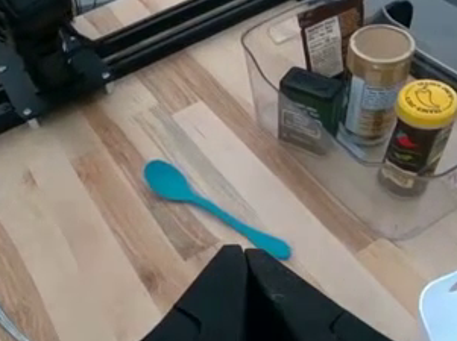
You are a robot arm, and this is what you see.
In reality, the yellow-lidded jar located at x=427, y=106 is four centimetres wide.
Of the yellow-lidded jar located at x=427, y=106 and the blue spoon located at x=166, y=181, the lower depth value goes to the yellow-lidded jar.
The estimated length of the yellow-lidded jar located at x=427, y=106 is eleven centimetres.
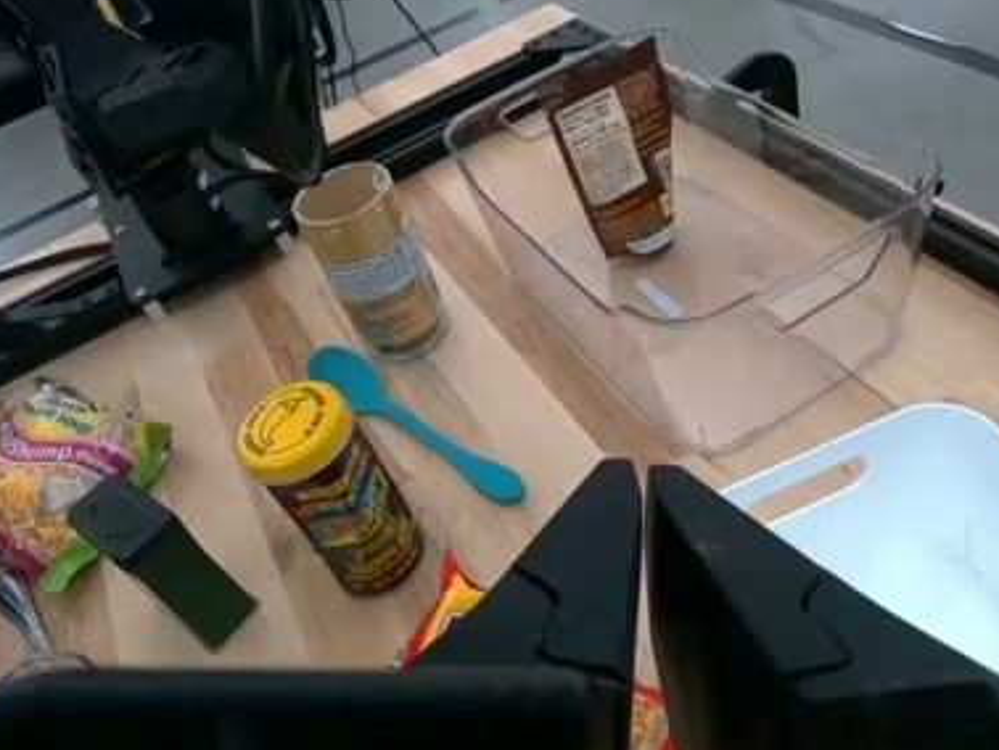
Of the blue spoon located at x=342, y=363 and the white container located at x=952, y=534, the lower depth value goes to the white container.
